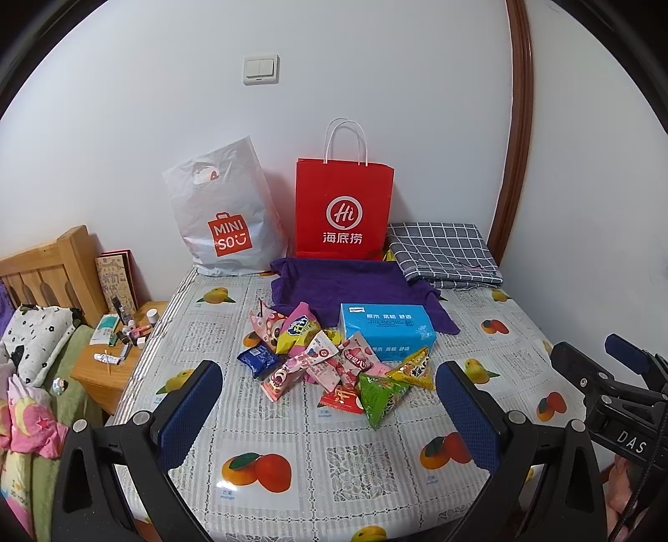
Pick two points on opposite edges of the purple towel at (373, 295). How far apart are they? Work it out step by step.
True span: about 35.8 cm
Opposite edges: (271, 289), (439, 299)
Apparent span = sqrt((439 - 271)^2 + (299 - 289)^2) = 168 px
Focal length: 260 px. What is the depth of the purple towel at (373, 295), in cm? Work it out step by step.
Distance from the camera = focal length * true span / apparent span = 260 * 35.8 / 168 = 55.4 cm
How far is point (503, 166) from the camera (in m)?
0.64
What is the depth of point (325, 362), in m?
0.36
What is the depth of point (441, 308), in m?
0.49
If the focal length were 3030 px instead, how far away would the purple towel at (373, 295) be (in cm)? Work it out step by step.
Distance from the camera = focal length * true span / apparent span = 3030 * 35.8 / 168 = 645.7 cm
